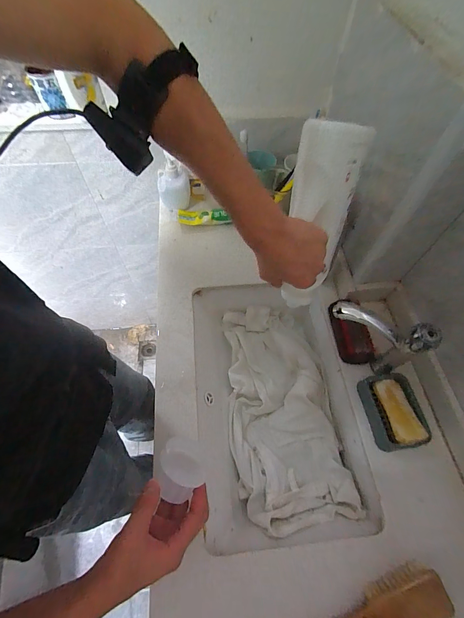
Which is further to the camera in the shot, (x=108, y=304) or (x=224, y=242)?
(x=108, y=304)

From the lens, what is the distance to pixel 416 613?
352 millimetres

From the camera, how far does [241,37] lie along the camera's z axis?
566 millimetres

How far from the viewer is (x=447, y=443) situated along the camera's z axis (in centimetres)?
46.6

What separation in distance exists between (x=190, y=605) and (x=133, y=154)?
1.878ft

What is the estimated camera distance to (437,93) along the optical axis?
343 millimetres

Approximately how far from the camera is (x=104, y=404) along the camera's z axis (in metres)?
0.458

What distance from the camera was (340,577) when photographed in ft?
1.298

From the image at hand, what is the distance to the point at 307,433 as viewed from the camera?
0.566 metres

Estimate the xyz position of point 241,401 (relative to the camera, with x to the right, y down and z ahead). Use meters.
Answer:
(0.018, 0.187, 0.589)

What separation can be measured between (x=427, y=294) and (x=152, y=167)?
26.04 inches

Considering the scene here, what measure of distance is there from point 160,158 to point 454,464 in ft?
2.747

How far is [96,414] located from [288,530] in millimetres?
345

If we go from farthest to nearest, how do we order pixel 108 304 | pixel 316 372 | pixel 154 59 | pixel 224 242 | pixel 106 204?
pixel 108 304
pixel 106 204
pixel 224 242
pixel 316 372
pixel 154 59

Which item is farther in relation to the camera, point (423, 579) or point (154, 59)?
point (423, 579)

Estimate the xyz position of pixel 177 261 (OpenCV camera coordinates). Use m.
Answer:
(-0.122, -0.108, 0.657)

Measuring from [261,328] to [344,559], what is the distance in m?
0.407

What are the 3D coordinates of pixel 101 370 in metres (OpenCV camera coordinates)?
(-0.197, 0.093, 0.439)

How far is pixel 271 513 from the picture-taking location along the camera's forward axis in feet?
1.547

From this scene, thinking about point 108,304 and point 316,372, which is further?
point 108,304

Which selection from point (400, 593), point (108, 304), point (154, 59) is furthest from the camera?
point (108, 304)

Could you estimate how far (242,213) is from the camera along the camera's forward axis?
1.056 ft

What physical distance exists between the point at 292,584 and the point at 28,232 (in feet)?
3.349
